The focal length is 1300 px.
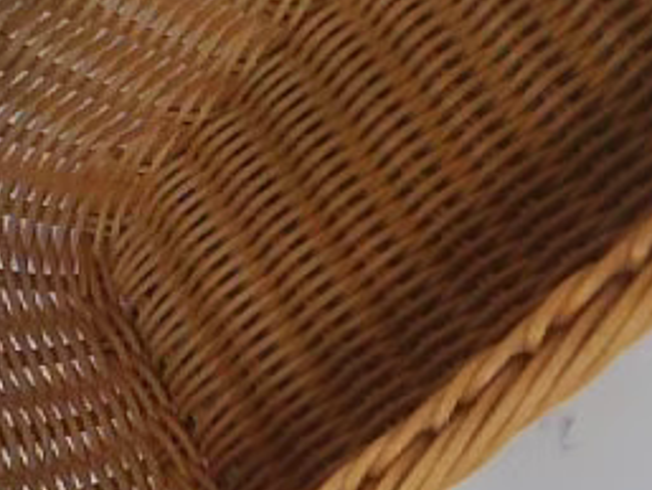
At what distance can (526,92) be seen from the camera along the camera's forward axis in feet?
1.10

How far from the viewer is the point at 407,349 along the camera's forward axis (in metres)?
0.34

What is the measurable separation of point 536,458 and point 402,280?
0.06 meters

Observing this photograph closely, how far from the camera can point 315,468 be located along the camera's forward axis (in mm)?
348

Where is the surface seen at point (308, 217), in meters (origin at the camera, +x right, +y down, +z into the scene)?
(-0.005, -0.008, 0.367)

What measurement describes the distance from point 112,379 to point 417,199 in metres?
0.10

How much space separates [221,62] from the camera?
0.38 metres

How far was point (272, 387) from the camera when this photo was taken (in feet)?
1.19

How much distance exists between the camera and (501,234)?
33.1 centimetres

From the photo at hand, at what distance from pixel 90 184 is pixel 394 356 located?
115 mm

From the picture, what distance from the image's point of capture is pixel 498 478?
33.0 centimetres

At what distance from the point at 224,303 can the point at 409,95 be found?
0.266 feet

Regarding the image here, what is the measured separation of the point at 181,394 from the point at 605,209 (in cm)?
13.8

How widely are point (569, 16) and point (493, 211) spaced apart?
0.174 feet

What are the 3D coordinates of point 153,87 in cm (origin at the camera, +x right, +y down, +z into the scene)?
(-5.0, -4.6, 38.3)

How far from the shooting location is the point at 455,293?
13.19 inches

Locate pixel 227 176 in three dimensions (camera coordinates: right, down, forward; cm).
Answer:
(-2.9, -2.0, 38.3)

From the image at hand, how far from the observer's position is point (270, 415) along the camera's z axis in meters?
0.36
